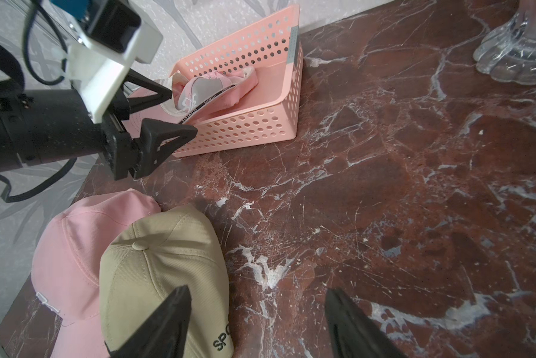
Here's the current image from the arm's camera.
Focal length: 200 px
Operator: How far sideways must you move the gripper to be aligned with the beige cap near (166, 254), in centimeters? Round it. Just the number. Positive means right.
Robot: -10
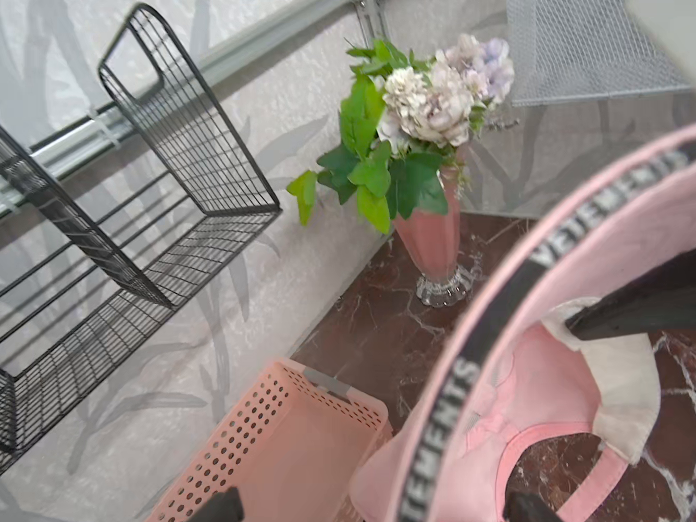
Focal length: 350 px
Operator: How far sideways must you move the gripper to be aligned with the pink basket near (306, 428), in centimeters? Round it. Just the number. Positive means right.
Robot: -9
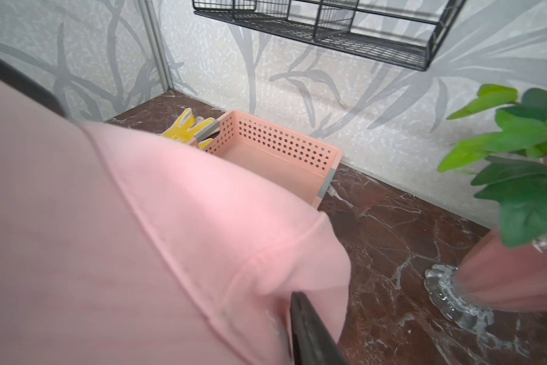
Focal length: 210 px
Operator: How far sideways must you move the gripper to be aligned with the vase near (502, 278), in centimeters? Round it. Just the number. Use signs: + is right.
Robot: 29
